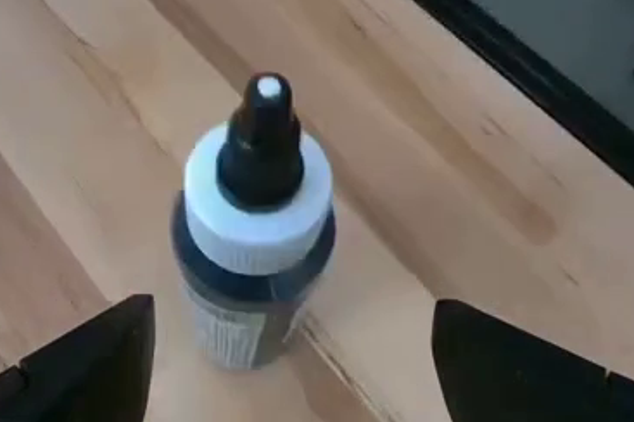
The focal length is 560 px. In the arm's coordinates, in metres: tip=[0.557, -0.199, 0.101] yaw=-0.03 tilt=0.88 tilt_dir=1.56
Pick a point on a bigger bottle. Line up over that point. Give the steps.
Bigger bottle: at (253, 227)
Going straight down, the gripper lands at: (293, 412)
Gap right in the picture ≈ -0.009 m
Gap up in the picture ≈ 0.010 m
Picture right, in the arm's axes = (cos(yaw), sin(yaw)) = (cos(-0.03), sin(-0.03)) = (1.000, -0.030)
Picture up, in the arm's axes = (-sin(yaw), cos(yaw)) = (0.030, 1.000)
Move = gap right × picture right + gap up × picture up = -0.009 × (1.000, -0.030) + 0.010 × (0.030, 1.000) = (-0.009, 0.010) m
New position = tip + move = (0.557, -0.199) + (-0.009, 0.010) = (0.548, -0.189) m
Distance to move = √((-0.009)² + 0.010²) = 0.013 m
Lined up before moving (within 0.02 m)? 0.013 < 0.02, so yes
